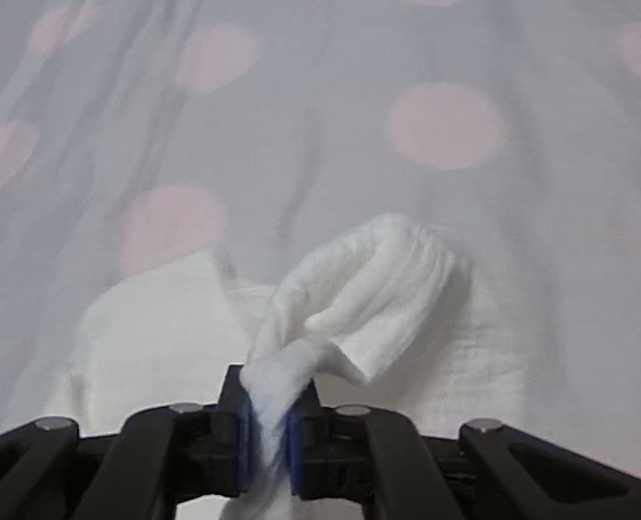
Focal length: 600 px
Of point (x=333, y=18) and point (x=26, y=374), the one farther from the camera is point (x=333, y=18).
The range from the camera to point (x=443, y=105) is 13.8 inches.
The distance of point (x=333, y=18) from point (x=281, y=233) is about 7.0 inches.
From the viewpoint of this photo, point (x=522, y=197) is 12.4 inches away.
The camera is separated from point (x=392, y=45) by 15.0 inches.
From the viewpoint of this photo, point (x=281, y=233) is 12.9 inches away.
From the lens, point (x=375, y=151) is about 13.5 inches away.
